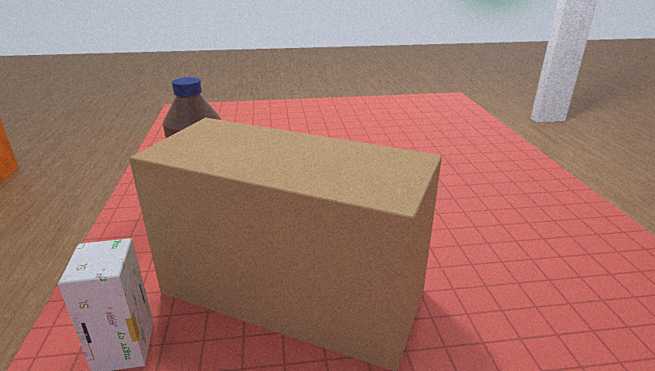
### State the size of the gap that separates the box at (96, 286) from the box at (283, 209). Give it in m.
0.03 m

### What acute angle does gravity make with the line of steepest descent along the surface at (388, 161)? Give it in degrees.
90°

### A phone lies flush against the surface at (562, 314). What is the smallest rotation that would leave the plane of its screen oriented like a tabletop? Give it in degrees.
0°

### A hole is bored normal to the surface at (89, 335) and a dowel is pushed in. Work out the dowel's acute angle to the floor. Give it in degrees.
0°

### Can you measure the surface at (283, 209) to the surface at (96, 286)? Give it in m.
0.13 m

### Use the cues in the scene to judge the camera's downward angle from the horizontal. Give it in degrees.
29°

